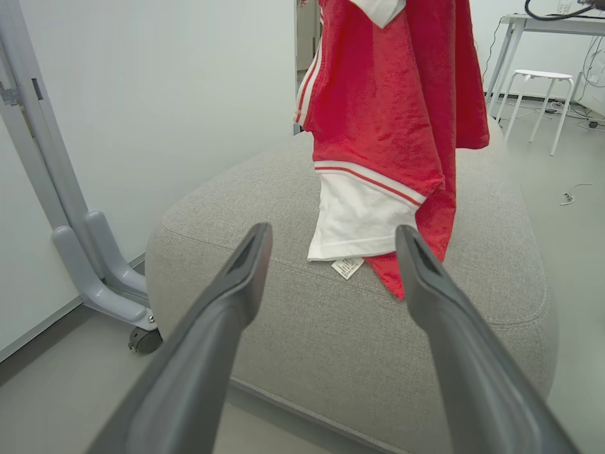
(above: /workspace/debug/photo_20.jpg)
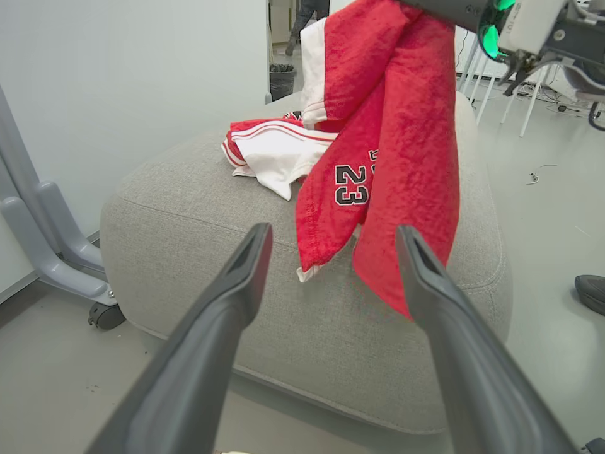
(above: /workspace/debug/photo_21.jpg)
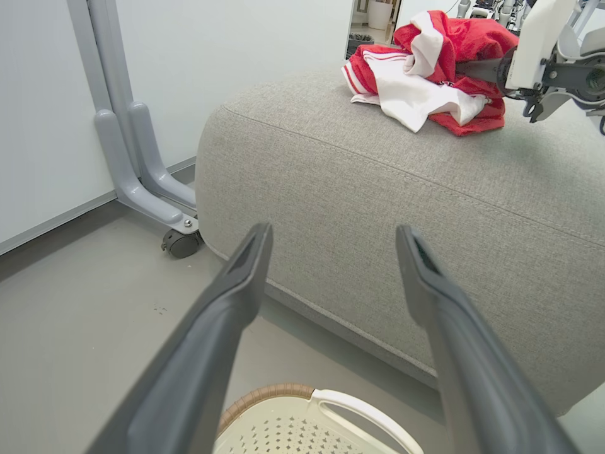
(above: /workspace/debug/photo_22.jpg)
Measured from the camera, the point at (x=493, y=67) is 285 millimeters away.
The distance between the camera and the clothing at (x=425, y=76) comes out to 325 millimeters.
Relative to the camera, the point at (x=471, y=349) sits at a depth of 65 millimeters.
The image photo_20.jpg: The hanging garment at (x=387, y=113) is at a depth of 288 millimeters.
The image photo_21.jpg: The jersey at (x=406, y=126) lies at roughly 232 millimeters from the camera.
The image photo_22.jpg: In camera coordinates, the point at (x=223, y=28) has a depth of 709 millimeters.
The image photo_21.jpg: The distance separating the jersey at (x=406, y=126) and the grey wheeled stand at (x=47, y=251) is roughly 724 millimeters.
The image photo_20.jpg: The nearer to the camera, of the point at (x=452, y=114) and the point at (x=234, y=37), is the point at (x=452, y=114).
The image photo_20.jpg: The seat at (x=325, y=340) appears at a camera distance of 344 millimeters.
